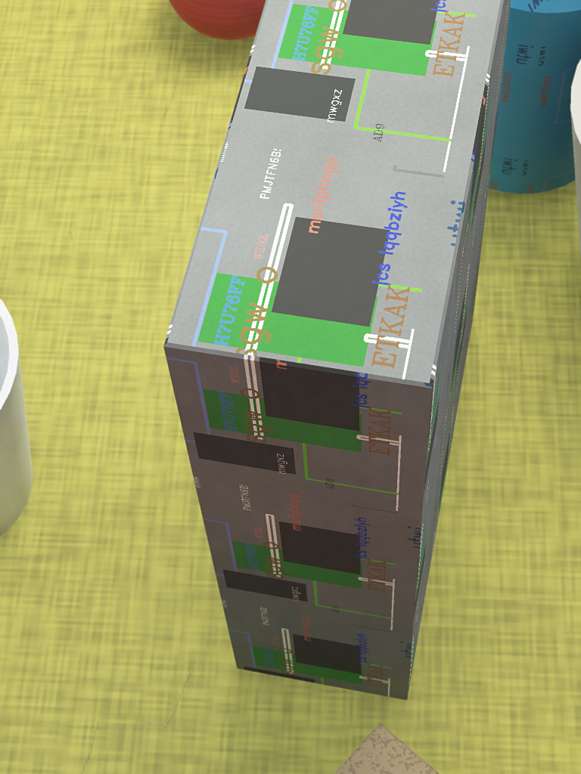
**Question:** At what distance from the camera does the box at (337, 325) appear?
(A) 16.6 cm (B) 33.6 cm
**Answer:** (B) 33.6 cm

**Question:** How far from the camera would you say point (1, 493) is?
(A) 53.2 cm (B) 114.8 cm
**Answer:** (A) 53.2 cm

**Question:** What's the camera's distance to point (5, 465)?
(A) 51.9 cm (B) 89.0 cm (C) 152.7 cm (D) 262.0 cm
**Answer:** (A) 51.9 cm

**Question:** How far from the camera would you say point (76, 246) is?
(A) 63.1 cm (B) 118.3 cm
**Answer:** (A) 63.1 cm

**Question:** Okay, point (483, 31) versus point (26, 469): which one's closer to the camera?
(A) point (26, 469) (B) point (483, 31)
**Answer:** (B) point (483, 31)

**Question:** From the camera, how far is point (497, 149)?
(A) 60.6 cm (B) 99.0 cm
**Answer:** (A) 60.6 cm

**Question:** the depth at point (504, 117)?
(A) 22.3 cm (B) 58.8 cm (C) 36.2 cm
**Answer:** (B) 58.8 cm

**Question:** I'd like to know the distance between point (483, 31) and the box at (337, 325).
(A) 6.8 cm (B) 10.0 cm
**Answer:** (B) 10.0 cm

